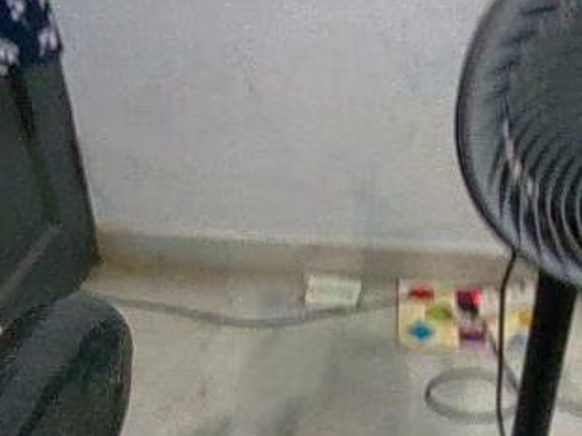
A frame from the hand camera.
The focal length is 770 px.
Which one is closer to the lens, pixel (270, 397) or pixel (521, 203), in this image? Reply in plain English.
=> For pixel (270, 397) versus pixel (521, 203), closer to the camera is pixel (521, 203).
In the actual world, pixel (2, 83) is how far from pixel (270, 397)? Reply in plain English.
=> A straight line from pixel (2, 83) to pixel (270, 397) would be 63.0 cm long.
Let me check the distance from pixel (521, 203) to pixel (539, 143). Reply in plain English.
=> The actual distance between pixel (521, 203) and pixel (539, 143) is close to 4.3 cm.
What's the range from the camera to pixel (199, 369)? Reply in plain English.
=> The camera is separated from pixel (199, 369) by 125.2 cm.
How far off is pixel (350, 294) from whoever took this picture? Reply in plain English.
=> Looking through the camera, pixel (350, 294) is about 140.9 cm away.
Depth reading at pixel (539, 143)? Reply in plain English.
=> From the lens, pixel (539, 143) is about 52.9 cm away.
